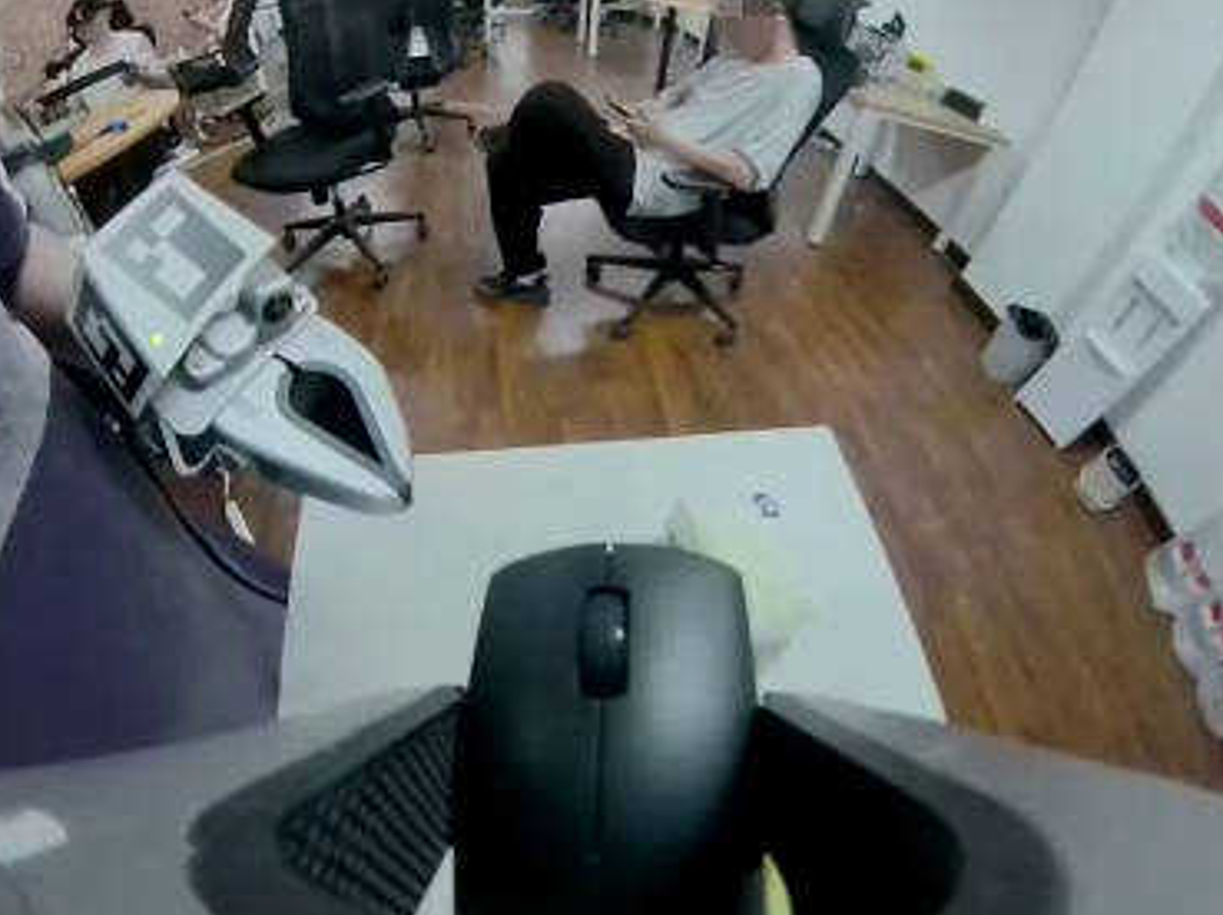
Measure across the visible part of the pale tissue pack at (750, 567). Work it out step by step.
Physical size ≈ 13.4 cm
Edges: (704, 505), (799, 633)
Size in the image = √((799 − 704)² + (633 − 505)²) = 159 px
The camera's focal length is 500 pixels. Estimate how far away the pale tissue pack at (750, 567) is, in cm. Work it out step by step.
Distance from the camera = focal length × physical size / size in the image = 500 × 13.4 / 159 = 42.1 cm
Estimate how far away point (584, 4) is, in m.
4.376
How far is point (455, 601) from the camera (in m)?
0.445
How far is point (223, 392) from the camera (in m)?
0.204
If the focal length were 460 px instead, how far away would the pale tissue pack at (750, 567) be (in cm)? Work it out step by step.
Distance from the camera = focal length × physical size / size in the image = 460 × 13.4 / 159 = 38.8 cm
